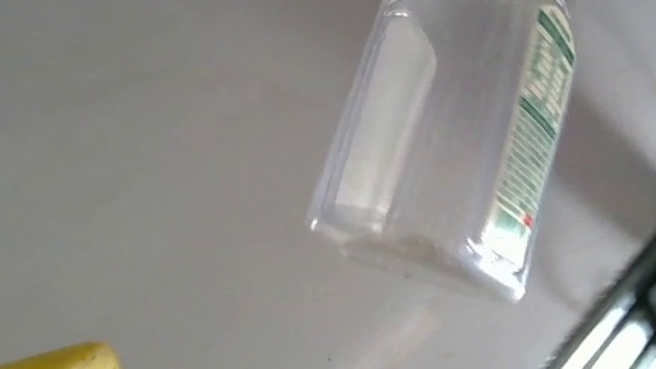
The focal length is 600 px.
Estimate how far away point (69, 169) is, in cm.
26.1
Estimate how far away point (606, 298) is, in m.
0.43
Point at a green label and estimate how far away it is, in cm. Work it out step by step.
Position in the image: (550, 64)
Opposite edges: (503, 257), (562, 15)
Apparent size = sqrt((562 - 503)**2 + (257 - 15)**2) = 249 px
Actual size ~ 7.7 cm
Distance from the camera = focal length * actual size / apparent size = 600 * 7.7 / 249 = 18.6 cm
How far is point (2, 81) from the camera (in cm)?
25.4
